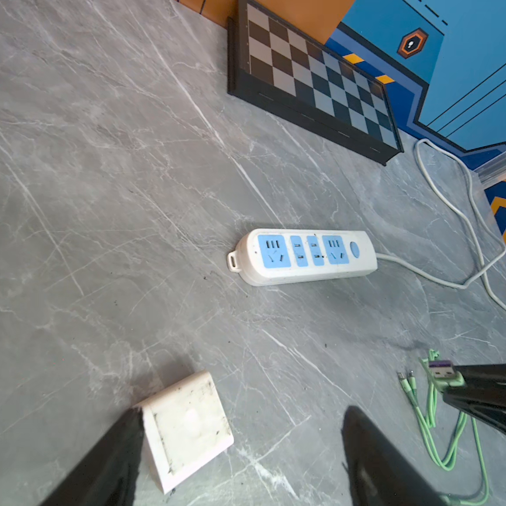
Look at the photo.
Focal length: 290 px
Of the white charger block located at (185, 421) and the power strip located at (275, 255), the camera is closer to the white charger block.
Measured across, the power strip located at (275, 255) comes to 5.4 centimeters.
